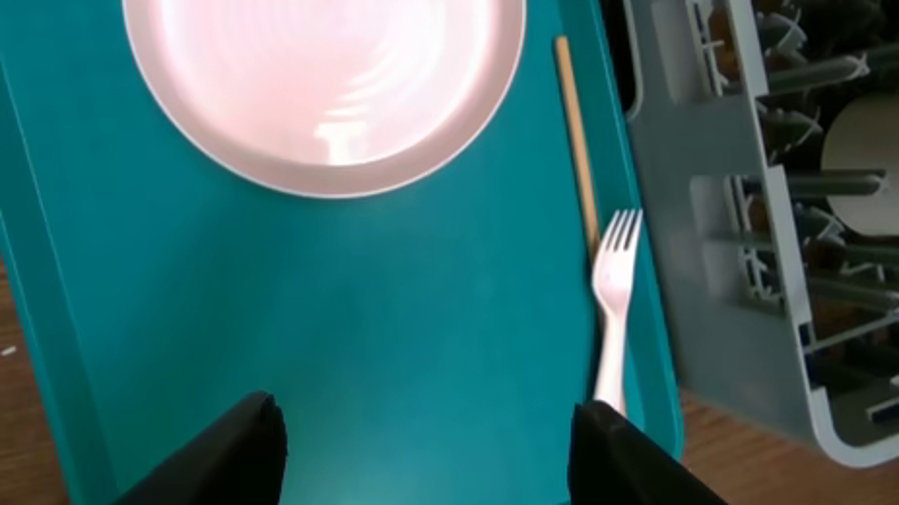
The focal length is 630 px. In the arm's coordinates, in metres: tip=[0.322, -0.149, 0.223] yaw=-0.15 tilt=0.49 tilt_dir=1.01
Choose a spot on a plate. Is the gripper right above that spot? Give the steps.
Plate: pixel (323, 16)
Where the gripper would land: (334, 262)
Gap right in the image ≈ -0.006 m
Gap up in the image ≈ 0.120 m
Image right, in the arm's axes = (cos(yaw), sin(yaw)) = (cos(-0.15), sin(-0.15)) = (0.989, -0.149)
Image up, in the arm's axes = (-sin(yaw), cos(yaw)) = (0.149, 0.989)
Move = gap right × image right + gap up × image up = -0.006 × (0.989, -0.149) + 0.120 × (0.149, 0.989) = (0.012, 0.120) m
Goal = tip + move = (0.322, -0.149) + (0.012, 0.120) = (0.334, -0.029) m
Distance to move = √(0.012² + 0.120²) = 0.121 m
Lined up (within 0.02 m)? 0.121 ≥ 0.02, so no
